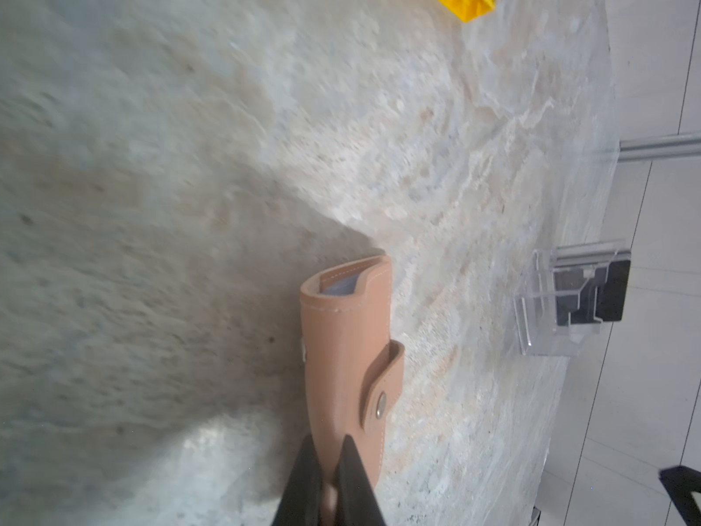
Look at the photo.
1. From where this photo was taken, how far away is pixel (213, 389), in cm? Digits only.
8.7
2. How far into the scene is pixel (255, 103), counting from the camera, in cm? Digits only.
8.7
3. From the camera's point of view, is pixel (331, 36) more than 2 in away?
yep
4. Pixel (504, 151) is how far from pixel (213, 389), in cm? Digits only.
23.6
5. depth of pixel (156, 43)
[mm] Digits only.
68
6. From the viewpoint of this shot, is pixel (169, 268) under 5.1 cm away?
nope
